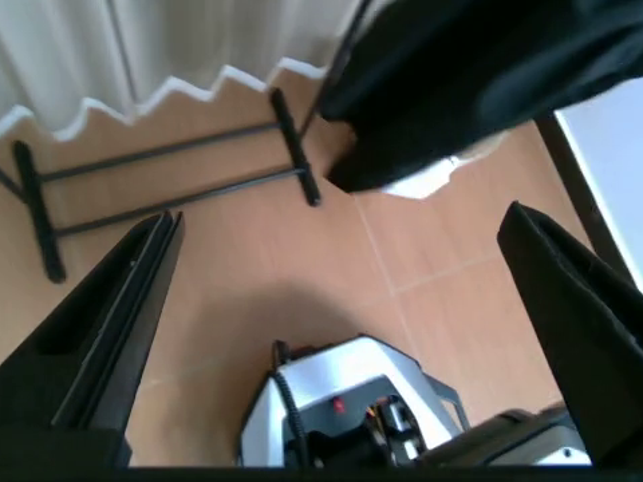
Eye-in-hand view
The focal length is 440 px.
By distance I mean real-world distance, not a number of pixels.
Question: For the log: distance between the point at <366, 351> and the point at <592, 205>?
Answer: about 3.6 feet

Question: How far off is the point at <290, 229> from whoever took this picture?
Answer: about 4.3 feet

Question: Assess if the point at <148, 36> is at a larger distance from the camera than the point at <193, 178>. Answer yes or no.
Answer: no

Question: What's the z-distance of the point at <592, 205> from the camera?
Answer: about 5.2 feet

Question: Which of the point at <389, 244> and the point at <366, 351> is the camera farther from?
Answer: the point at <389, 244>

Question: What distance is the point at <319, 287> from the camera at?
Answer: about 4.2 feet

